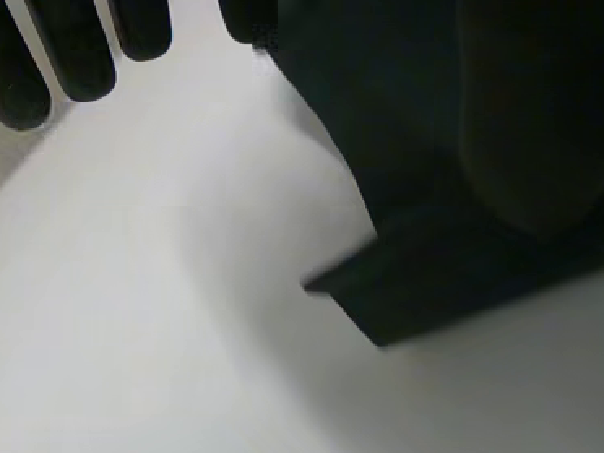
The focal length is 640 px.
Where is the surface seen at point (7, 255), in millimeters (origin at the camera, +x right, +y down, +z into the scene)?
(-230, 23, 477)

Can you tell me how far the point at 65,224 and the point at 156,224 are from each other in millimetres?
113

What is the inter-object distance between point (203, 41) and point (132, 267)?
0.203 m

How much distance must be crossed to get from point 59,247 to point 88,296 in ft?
0.255

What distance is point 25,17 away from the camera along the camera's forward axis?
20.76 inches

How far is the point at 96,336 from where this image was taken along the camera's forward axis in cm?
34.0

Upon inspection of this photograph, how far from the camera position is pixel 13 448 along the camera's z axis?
0.324m

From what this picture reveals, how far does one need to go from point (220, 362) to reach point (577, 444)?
5.70 inches

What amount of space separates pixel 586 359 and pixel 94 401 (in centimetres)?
22.4

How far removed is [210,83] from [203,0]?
131 millimetres

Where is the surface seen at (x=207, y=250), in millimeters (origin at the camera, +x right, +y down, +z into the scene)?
(-49, 12, 323)

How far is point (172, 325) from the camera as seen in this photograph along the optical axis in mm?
306

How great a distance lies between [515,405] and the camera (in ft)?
0.605

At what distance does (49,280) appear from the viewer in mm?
409

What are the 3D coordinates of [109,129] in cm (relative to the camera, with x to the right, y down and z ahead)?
(-15.4, -7.8, 49.3)

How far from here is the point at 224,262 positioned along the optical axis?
0.309m

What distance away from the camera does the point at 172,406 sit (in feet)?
0.902

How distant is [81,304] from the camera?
36.7cm
